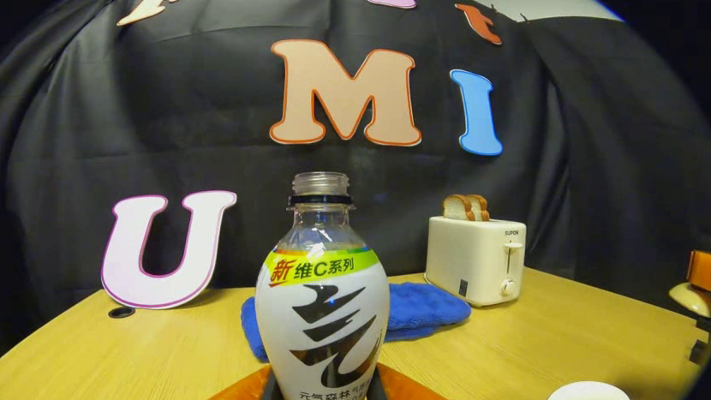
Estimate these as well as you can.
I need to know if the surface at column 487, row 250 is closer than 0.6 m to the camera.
Yes.
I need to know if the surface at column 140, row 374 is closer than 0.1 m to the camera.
No.
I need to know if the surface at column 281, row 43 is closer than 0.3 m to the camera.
No.
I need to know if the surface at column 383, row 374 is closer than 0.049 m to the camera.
No.
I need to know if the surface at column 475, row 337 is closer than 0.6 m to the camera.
Yes.
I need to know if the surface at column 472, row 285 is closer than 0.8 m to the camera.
Yes.
